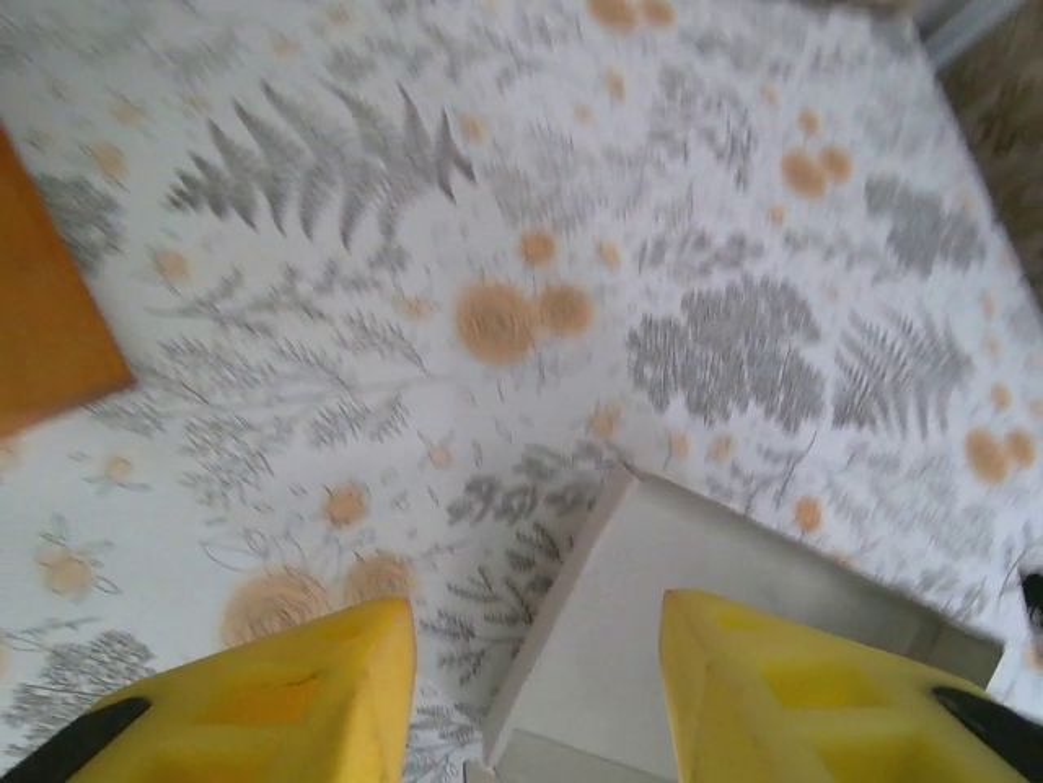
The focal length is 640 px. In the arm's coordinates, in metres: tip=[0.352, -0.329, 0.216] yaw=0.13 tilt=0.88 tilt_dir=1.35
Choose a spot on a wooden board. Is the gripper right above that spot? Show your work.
Wooden board: at (59, 354)
Spot straight below the gripper: (357, 631)
Offset right in the image ≈ -0.123 m
Offset up in the image ≈ 0.101 m
Image right, in the arm's axes = (cos(yaw), sin(yaw)) = (cos(0.13), sin(0.13)) = (0.992, 0.130)
Image up, in the arm's axes = (-sin(yaw), cos(yaw)) = (-0.130, 0.992)
Move = offset right × image right + offset up × image up = -0.123 × (0.992, 0.130) + 0.101 × (-0.130, 0.992) = (-0.135, 0.084) m
Target = tip + move = (0.352, -0.329) + (-0.135, 0.084) = (0.217, -0.245) m
Distance to move = √((-0.135)² + 0.084²) = 0.159 m
Lined up (within 0.02 m)? 0.159 ≥ 0.02, so no
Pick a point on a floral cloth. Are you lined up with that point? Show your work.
Floral cloth: at (429, 260)
Spot straight below the gripper: (357, 631)
Offset right in the image ≈ 0.022 m
Offset up in the image ≈ 0.182 m
Image right, in the arm's axes = (cos(yaw), sin(yaw)) = (cos(0.13), sin(0.13)) = (0.992, 0.130)
Image up, in the arm's axes = (-sin(yaw), cos(yaw)) = (-0.130, 0.992)
Move = offset right × image right + offset up × image up = 0.022 × (0.992, 0.130) + 0.182 × (-0.130, 0.992) = (-0.002, 0.183) m
Target = tip + move = (0.352, -0.329) + (-0.002, 0.183) = (0.350, -0.146) m
Distance to move = √((-0.002)² + 0.183²) = 0.183 m
Lined up (within 0.02 m)? 0.183 ≥ 0.02, so no
